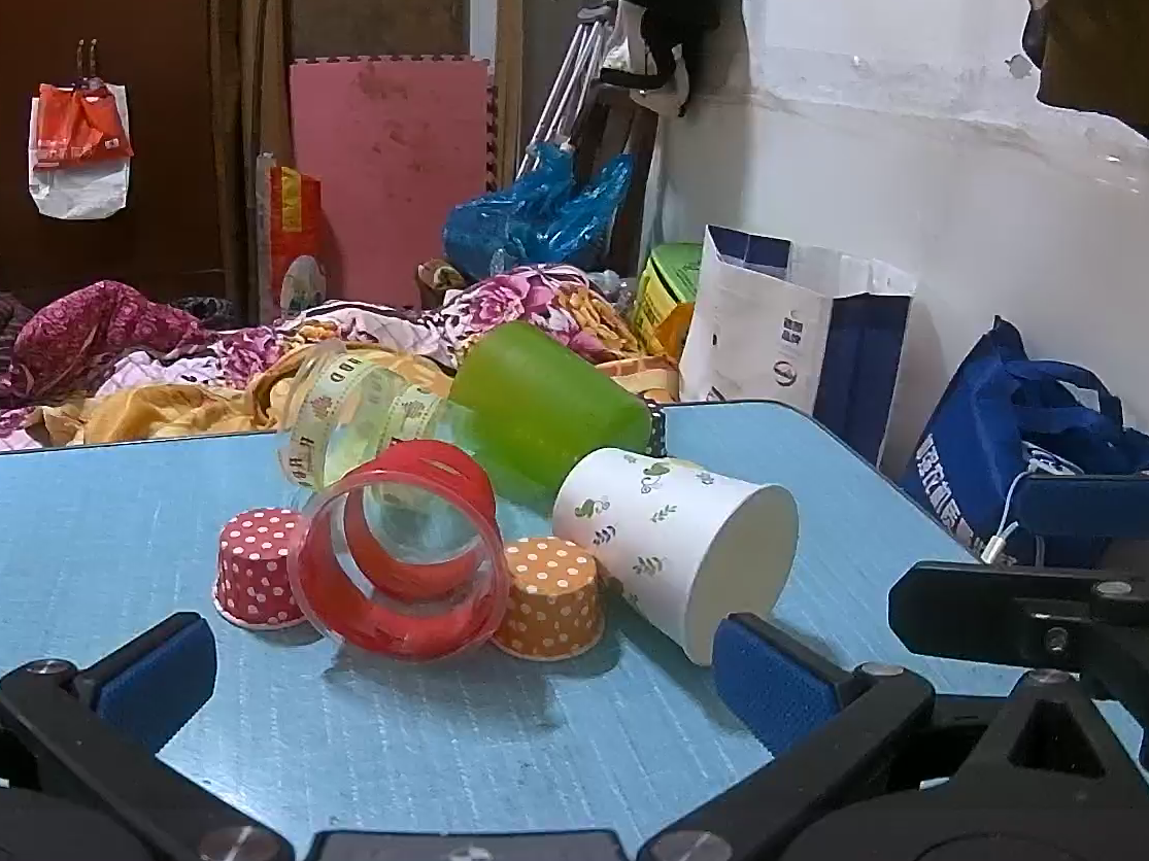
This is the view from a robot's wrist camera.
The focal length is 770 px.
Question: Can I get the width of the white paper cup at <669, 543>? (Unit: millimeters)
Answer: Side to side, the width of the white paper cup at <669, 543> is about 58 mm.

Question: The white paper cup at <669, 543> is how far from the camera? (Unit: millimeters)
Answer: The white paper cup at <669, 543> lies at roughly 261 mm from the camera.

